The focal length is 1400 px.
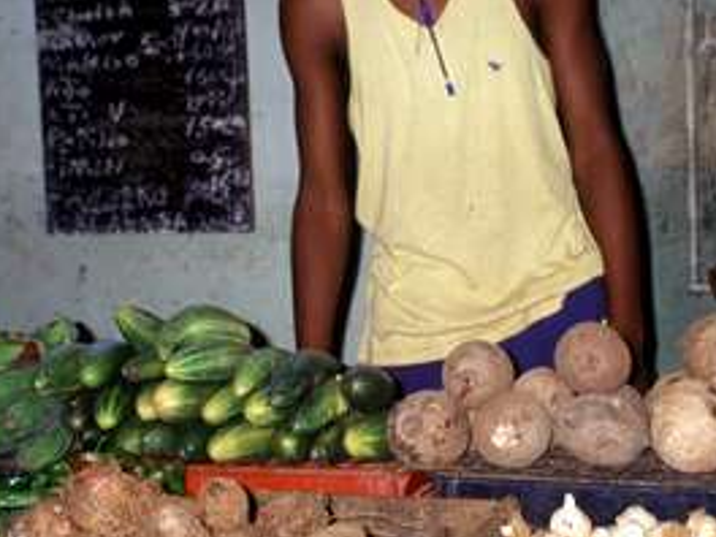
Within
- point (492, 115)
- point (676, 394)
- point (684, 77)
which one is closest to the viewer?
point (676, 394)

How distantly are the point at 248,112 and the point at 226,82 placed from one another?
0.17m

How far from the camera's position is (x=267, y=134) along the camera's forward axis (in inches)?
251

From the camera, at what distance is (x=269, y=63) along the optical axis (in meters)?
6.31

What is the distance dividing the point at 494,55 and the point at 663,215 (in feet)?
7.59

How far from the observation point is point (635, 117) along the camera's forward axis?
6040mm

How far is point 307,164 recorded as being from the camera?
4.25 m

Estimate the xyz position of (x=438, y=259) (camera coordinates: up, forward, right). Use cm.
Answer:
(3, 412, 23)

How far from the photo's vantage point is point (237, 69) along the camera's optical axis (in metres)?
6.34

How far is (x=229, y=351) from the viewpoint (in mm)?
3544

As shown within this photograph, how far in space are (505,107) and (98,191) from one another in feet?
10.1

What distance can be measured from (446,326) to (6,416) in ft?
4.15

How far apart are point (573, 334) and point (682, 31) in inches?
123

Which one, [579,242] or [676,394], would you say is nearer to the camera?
[676,394]

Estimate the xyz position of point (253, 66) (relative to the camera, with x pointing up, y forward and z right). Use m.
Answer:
(0.92, 6.34, -0.47)

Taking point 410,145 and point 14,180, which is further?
point 14,180

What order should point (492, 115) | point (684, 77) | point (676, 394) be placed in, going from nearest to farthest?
point (676, 394)
point (492, 115)
point (684, 77)

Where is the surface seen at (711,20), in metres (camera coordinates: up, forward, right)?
(1.05, 5.91, 1.50)

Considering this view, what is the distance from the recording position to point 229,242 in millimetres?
6484

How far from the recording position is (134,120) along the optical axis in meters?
6.48

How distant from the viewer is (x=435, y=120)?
403 centimetres

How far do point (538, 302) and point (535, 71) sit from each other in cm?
66

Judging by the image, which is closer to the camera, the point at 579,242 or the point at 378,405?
the point at 378,405
